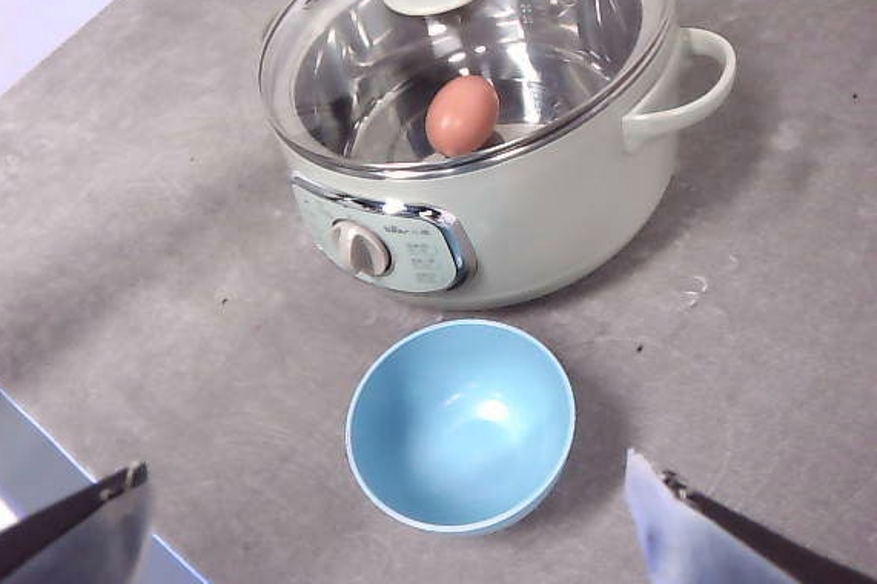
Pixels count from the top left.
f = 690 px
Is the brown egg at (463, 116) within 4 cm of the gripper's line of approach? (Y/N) N
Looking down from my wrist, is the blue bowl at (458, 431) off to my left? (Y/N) N
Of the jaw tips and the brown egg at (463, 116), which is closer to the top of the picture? the brown egg at (463, 116)
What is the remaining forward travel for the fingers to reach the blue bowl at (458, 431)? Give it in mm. 242 mm
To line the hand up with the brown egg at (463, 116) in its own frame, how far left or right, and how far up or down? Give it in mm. right 42 mm; up 51 mm
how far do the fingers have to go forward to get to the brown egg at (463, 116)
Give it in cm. 34.5 cm
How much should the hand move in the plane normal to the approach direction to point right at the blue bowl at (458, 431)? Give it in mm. right 36 mm; down 118 mm
